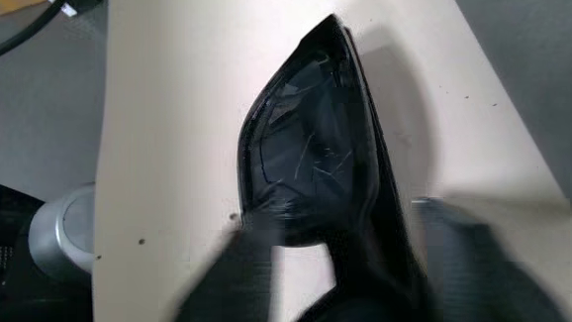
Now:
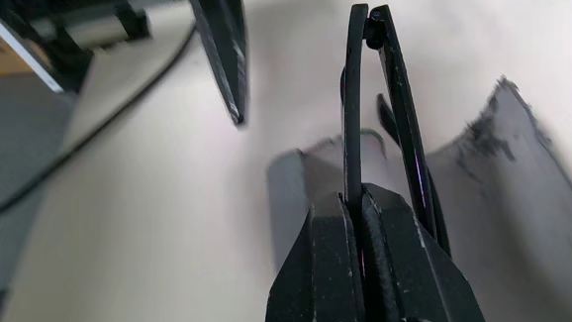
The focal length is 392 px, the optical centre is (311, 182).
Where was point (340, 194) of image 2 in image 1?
on the gripper
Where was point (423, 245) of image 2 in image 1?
on the gripper
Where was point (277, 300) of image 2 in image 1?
on the gripper
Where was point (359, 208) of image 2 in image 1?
on the gripper
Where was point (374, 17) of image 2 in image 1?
on the gripper
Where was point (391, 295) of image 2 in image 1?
on the gripper
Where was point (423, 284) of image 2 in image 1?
on the gripper
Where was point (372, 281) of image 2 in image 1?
on the gripper
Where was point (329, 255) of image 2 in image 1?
on the gripper
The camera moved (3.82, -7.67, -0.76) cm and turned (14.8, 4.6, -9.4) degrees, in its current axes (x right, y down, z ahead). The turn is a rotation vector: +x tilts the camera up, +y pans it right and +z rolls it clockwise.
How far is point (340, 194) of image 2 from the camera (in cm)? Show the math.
In image 1: it moves with the camera, so can't triangulate
Estimated depth ≈ 9.4 cm
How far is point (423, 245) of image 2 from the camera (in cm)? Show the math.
In image 1: it moves with the camera, so can't triangulate
Estimated depth ≈ 6.7 cm
